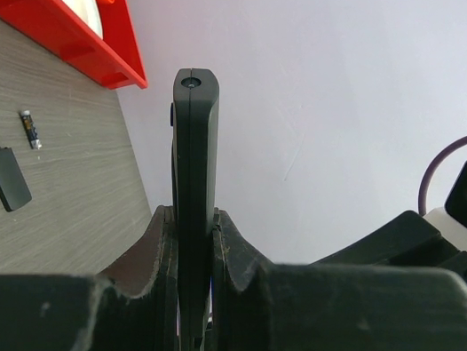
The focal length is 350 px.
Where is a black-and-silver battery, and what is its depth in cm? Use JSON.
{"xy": [27, 118], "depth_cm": 37.6}
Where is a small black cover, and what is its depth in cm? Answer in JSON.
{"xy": [1, 163], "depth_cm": 31.8}
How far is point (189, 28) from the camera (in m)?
0.771
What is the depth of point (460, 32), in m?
0.732
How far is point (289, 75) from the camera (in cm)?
76.4
